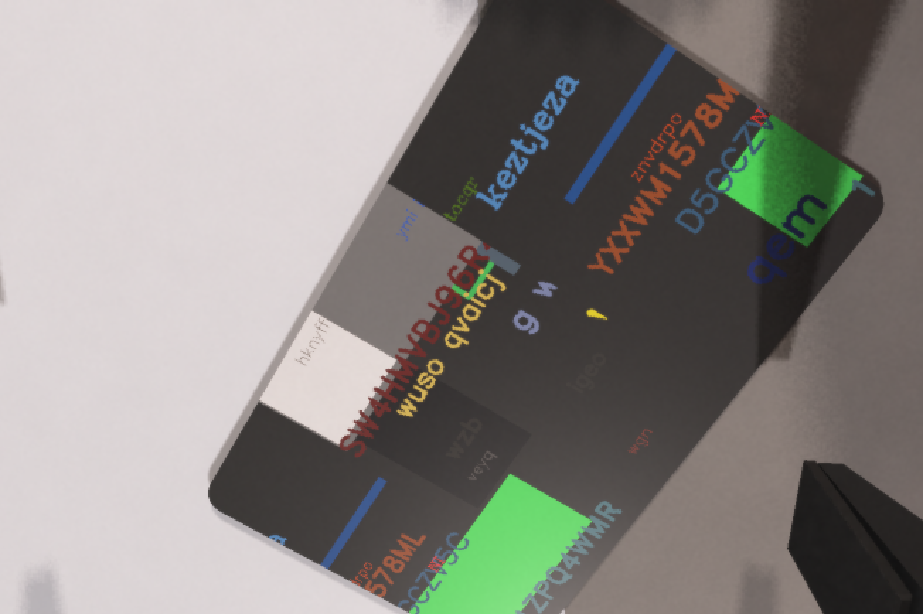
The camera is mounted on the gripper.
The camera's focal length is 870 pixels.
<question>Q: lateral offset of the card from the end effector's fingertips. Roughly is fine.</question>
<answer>2 cm to the right.</answer>
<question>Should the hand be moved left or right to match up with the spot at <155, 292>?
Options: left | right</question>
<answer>left</answer>
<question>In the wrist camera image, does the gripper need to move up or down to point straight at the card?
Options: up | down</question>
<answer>up</answer>
